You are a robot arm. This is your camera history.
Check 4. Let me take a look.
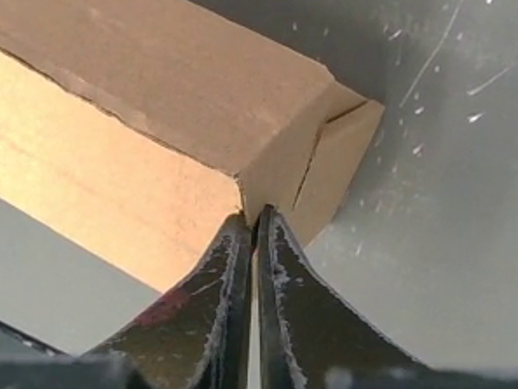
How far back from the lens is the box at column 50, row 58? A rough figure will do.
approx. 158 millimetres
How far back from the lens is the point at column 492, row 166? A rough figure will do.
approx. 234 millimetres
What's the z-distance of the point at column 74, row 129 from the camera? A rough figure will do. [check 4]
approx. 169 millimetres
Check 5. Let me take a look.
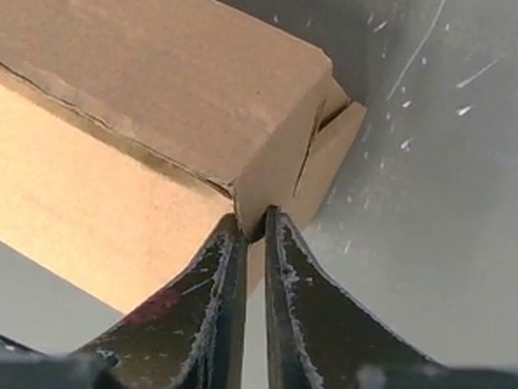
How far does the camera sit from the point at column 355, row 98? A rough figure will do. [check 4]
approx. 208 millimetres
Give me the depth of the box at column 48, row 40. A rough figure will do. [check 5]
approx. 153 millimetres
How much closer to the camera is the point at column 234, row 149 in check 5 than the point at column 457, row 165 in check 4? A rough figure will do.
95 millimetres
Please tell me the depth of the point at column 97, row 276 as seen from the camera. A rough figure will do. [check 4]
approx. 304 millimetres
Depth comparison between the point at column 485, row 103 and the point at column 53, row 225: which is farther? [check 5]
the point at column 485, row 103
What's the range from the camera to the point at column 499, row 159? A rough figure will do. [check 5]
approx. 226 millimetres
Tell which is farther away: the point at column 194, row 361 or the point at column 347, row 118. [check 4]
the point at column 347, row 118
